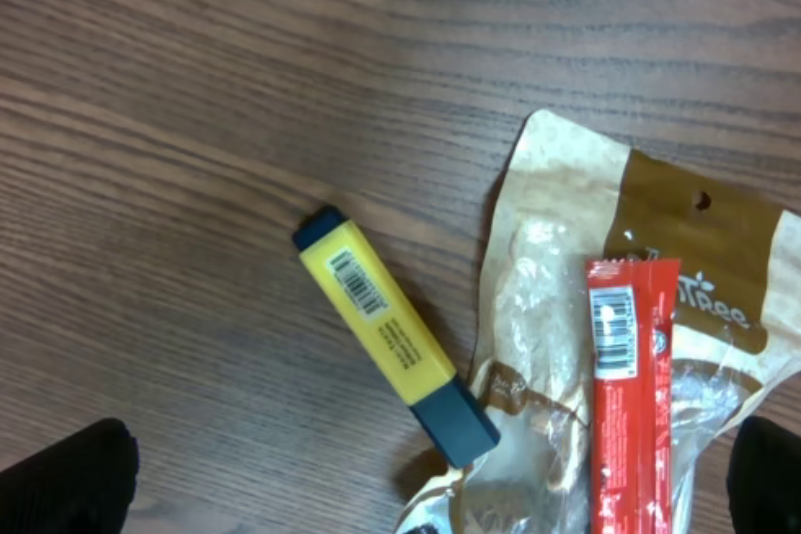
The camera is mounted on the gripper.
<question>Tell me the width of the barcode located at <615, 327> in the real world. Use cm.</question>
<answer>1.5 cm</answer>
<question>What does the yellow highlighter located at <340, 258> measure across? Use cm.</question>
<answer>2.4 cm</answer>
<question>Longest side of the barcode located at <615, 327> — how long? Use cm.</question>
<answer>3.2 cm</answer>
<question>Figure out the length of the yellow highlighter located at <340, 258>. Use cm.</question>
<answer>11.8 cm</answer>
<question>Compute the norm of the vector from the barcode located at <615, 327> to the yellow highlighter located at <340, 258>. Use cm.</question>
<answer>10.5 cm</answer>
